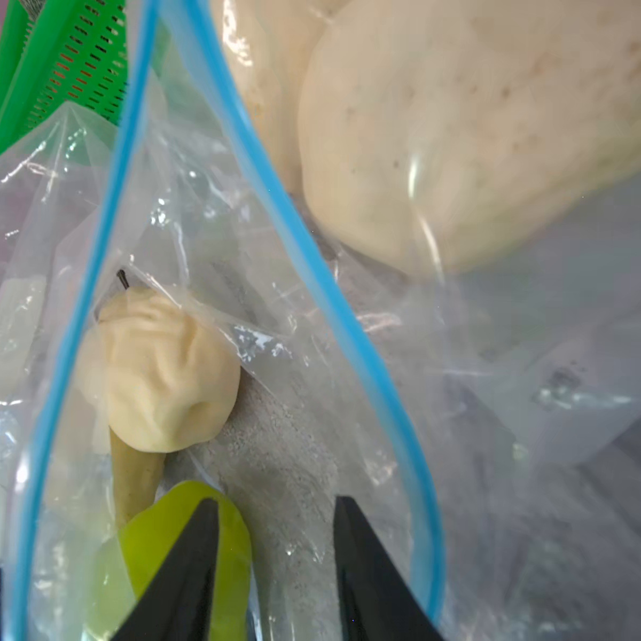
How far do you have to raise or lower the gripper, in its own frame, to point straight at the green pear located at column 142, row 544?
41 millimetres down

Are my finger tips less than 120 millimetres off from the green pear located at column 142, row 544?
Yes

